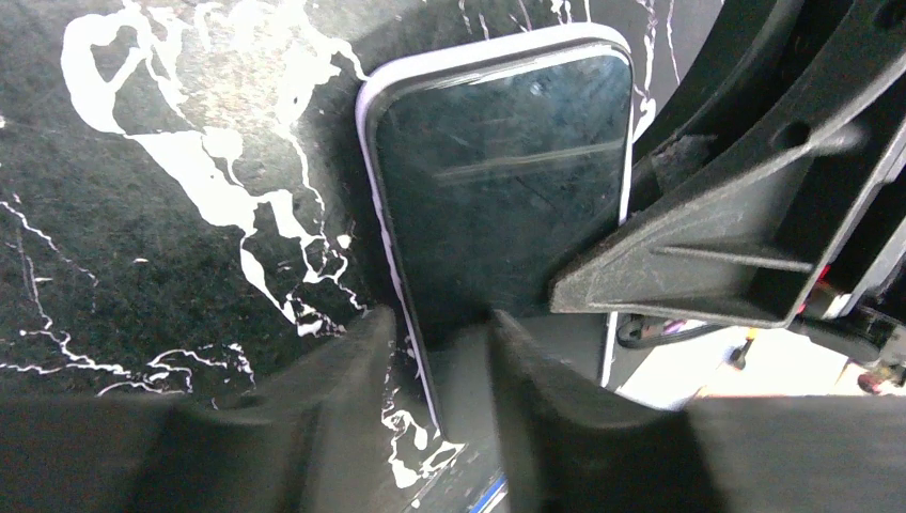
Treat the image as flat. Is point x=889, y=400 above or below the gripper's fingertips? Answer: Below.
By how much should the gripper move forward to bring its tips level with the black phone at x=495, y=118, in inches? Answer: 0.8 in.
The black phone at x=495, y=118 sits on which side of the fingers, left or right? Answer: Right.
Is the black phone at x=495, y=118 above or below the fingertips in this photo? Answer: Above.
